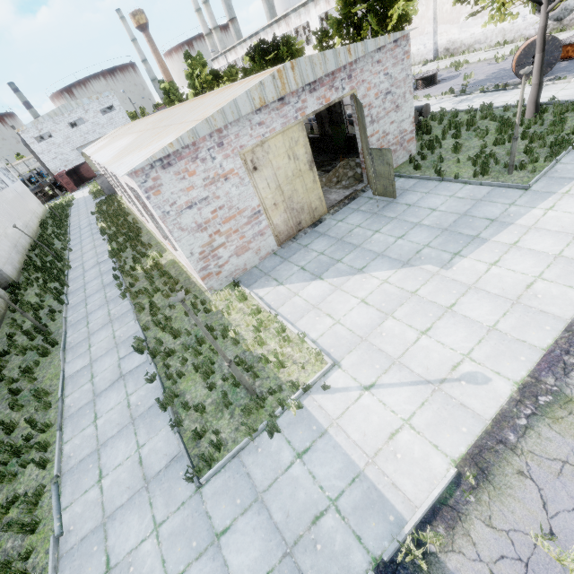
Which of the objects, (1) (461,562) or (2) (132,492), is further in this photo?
(2) (132,492)

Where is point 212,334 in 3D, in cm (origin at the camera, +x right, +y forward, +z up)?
(-237, 907, -149)

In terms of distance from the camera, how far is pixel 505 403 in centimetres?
533

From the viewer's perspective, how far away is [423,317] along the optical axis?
24.0 ft

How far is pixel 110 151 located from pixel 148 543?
18.2m

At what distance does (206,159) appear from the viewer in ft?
30.6

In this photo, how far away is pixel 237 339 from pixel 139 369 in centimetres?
364

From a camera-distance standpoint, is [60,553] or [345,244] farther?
[345,244]

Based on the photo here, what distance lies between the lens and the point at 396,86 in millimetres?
12555

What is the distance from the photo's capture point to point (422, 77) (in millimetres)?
23188

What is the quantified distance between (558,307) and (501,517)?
4.60 metres

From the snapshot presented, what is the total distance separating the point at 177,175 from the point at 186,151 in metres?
0.80

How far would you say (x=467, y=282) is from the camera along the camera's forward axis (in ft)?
25.2

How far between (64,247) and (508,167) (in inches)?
1144

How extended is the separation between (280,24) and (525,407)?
57.1 meters

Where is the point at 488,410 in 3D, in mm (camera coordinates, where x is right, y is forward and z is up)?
(3741, 5332, -2291)

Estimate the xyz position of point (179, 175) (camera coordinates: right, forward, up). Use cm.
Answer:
(-338, 906, 353)

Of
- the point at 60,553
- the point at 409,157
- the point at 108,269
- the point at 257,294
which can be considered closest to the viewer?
the point at 60,553

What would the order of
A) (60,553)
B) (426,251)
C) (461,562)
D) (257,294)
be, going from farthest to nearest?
(257,294) > (426,251) > (60,553) > (461,562)

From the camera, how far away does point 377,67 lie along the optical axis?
11.6 metres

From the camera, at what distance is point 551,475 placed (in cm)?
442

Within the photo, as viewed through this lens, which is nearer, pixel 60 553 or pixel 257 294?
pixel 60 553

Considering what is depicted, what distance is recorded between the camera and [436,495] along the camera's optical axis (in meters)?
4.58
